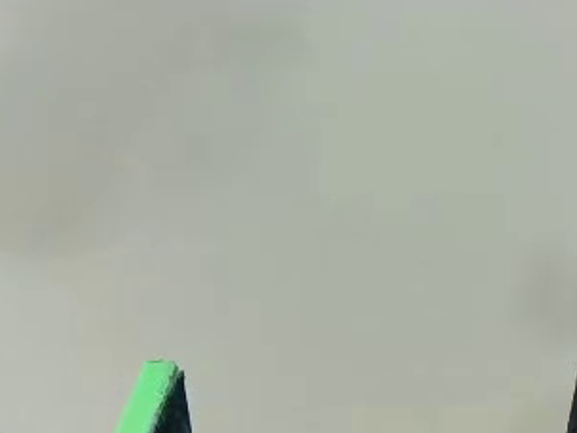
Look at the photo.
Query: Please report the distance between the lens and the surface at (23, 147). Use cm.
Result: 51.8 centimetres.
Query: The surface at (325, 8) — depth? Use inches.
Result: 20.4 inches.
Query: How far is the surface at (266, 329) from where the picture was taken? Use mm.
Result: 478 millimetres.
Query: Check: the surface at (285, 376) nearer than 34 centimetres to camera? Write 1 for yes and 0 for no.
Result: 0
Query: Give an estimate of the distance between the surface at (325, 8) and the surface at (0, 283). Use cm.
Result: 33.0 centimetres.
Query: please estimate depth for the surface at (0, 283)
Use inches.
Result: 19.6 inches.
